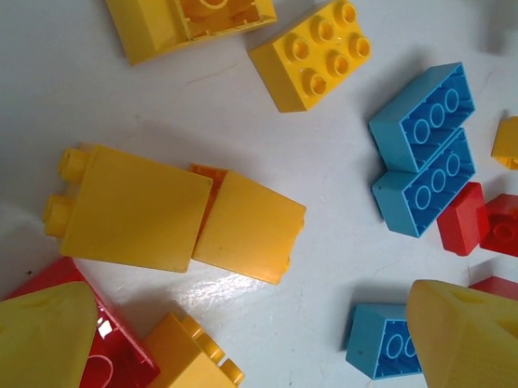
Operator: Panning which way, right or left, would bring the red brick seen at (109, 355) through the centre of the view before it exits?
Robot: left
Operator: If you cropped rows off the top of the photo one at a time, which of the flat-backed yellow brick seen at (132, 207) or the red brick seen at (109, 355) would disappear first?
Robot: the flat-backed yellow brick
Operator: Does nudging the red brick seen at (109, 355) on its right side, as the camera sees it, move it closer or farther, relative to the six-stud yellow brick seen at (314, 53)?
Robot: farther
Operator: In a photo editor, should I drag the six-stud yellow brick seen at (314, 53) left or right to bring it horizontally closer to the flat-backed yellow brick seen at (132, 207)?
Robot: left
Operator: To drag a selection box from the center of the red brick seen at (109, 355) to the center of the six-stud yellow brick seen at (314, 53) in top-origin pixel coordinates, would the y displacement be negative or positive?
Robot: negative
